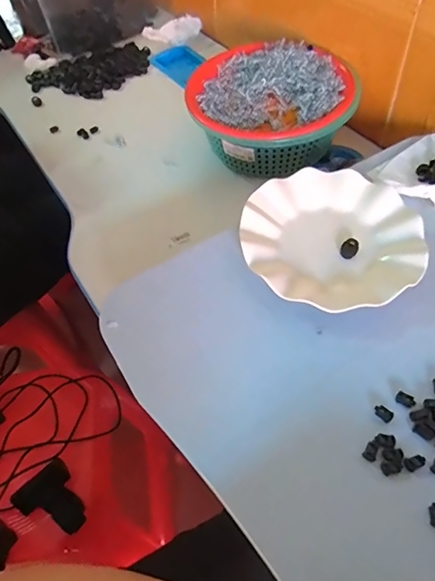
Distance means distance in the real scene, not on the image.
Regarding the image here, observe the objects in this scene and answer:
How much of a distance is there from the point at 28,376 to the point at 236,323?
0.422 m

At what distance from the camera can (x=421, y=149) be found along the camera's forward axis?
1.808 ft

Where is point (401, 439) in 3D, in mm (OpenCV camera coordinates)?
(147, 119, 350)

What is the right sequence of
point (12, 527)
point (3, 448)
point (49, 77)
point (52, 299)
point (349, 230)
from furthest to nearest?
point (52, 299) > point (49, 77) > point (3, 448) > point (12, 527) > point (349, 230)

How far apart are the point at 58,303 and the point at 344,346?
101.6 centimetres

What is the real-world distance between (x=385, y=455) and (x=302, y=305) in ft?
0.482

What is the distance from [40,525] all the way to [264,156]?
1.840 feet

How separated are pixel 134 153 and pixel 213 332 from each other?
16.56 inches

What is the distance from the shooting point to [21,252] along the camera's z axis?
2.232 feet

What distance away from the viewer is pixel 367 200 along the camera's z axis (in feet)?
1.601

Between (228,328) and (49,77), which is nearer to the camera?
(228,328)

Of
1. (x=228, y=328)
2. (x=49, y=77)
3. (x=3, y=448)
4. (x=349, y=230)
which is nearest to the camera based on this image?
(x=228, y=328)

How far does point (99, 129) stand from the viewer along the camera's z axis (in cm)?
75.6

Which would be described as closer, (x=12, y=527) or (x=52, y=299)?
(x=12, y=527)

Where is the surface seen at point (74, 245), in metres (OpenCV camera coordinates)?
(-0.195, -0.060, 0.595)

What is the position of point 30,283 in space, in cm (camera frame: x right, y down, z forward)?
(-29.7, -1.2, 69.3)

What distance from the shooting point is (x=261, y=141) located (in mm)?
567

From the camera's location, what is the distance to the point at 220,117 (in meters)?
0.609

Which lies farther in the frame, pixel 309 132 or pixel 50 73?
pixel 50 73

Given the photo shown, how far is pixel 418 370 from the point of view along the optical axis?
0.385 meters

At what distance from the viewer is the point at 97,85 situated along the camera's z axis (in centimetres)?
82.9

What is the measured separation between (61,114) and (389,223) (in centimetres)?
61.7

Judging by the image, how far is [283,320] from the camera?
412 mm
